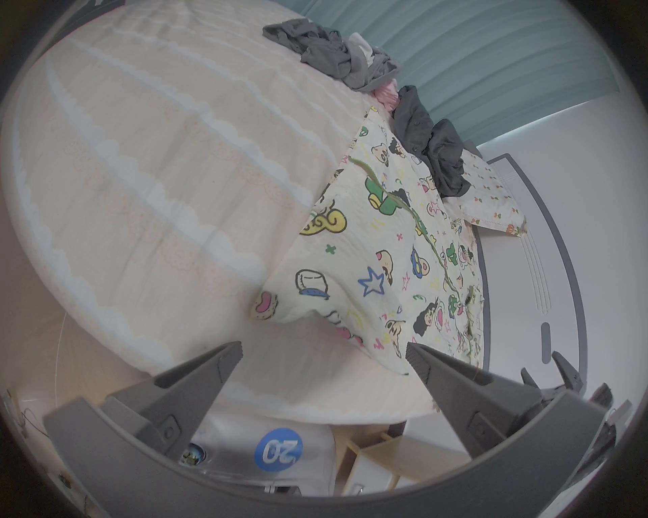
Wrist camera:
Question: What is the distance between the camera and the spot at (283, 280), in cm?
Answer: 12.1 centimetres

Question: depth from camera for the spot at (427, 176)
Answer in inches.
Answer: 13.0 inches

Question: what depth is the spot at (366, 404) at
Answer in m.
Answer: 0.141 metres

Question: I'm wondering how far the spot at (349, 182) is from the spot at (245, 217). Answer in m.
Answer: 0.099 metres

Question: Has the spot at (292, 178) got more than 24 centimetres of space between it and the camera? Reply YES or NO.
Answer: NO

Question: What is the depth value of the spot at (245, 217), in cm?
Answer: 11.4 centimetres

